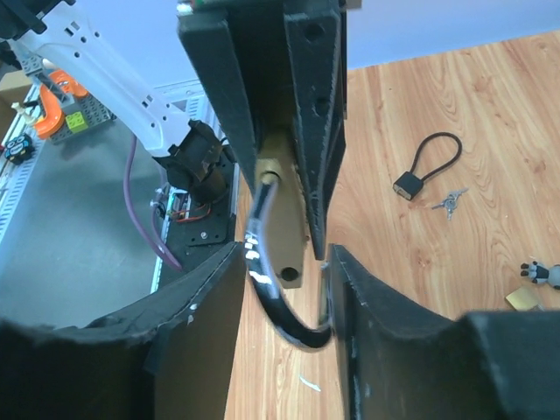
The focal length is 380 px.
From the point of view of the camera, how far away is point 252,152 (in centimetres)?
18.4

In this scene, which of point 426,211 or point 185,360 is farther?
point 426,211

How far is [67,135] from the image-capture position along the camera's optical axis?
81.4 cm

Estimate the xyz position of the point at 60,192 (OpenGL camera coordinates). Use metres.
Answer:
(-0.427, 0.035, -0.755)

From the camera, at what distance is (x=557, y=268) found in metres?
0.43

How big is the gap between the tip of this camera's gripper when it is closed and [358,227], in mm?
417

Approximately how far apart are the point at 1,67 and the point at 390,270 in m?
3.38

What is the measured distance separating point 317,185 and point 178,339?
12.3 centimetres

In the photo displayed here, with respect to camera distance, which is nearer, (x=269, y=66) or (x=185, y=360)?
(x=185, y=360)

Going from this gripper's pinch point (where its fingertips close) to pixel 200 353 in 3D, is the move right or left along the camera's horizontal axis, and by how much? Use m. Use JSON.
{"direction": "left", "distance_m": 0.020}

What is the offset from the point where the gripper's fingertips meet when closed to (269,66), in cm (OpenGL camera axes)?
(-0.8, 8.4, -2.5)

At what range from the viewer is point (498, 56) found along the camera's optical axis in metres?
0.65

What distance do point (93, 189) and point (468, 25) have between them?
784 millimetres

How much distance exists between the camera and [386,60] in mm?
758

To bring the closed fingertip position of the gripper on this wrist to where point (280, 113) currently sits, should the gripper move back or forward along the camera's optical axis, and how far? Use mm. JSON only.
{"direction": "forward", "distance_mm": 43}

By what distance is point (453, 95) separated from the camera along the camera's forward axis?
62.8cm

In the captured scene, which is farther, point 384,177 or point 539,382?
point 384,177

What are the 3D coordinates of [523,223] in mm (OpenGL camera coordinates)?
(330, -18, -487)

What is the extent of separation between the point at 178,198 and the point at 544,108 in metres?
0.62

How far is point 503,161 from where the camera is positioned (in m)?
0.54

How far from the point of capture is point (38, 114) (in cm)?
87.8

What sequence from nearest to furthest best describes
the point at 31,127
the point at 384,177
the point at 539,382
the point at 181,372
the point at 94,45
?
the point at 539,382
the point at 181,372
the point at 94,45
the point at 384,177
the point at 31,127

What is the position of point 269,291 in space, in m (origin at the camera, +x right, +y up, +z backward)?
(-0.003, -0.025, -0.116)

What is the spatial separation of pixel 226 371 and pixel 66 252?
664mm

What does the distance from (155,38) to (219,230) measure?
42.4 centimetres

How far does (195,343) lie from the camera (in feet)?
0.27

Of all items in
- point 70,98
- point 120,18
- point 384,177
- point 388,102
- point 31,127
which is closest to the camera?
point 384,177
